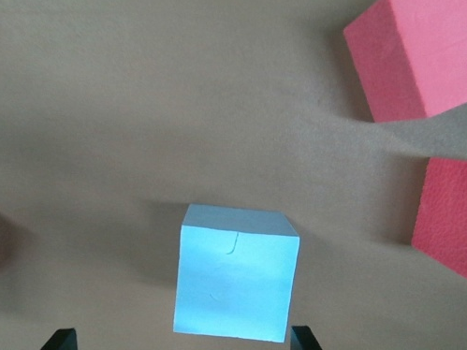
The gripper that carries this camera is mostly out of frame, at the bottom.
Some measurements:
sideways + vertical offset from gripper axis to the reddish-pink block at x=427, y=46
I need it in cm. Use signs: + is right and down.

(+11.1, -13.0)

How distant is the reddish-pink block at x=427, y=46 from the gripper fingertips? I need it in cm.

17.1

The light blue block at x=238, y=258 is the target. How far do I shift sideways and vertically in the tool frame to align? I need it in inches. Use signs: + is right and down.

(+1.0, -1.1)

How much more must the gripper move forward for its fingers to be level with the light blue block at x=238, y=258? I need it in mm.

22

